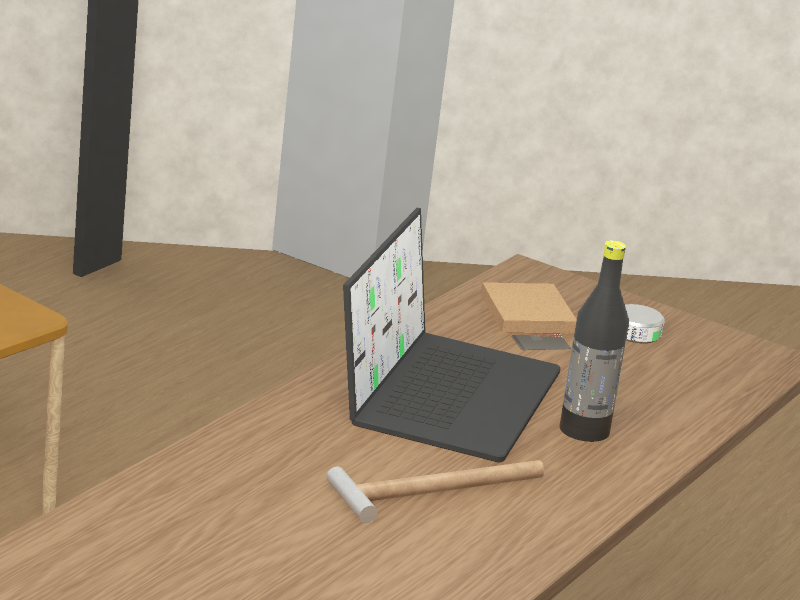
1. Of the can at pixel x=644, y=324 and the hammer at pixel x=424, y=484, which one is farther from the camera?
The can
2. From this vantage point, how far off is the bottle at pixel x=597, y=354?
Approximately 3.13 meters
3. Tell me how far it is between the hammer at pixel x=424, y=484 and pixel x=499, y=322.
Approximately 0.60 meters
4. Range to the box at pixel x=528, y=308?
Approximately 3.55 meters
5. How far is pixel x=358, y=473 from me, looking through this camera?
Approximately 3.02 meters
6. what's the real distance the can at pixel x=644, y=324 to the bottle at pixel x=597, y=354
Approximately 0.40 meters
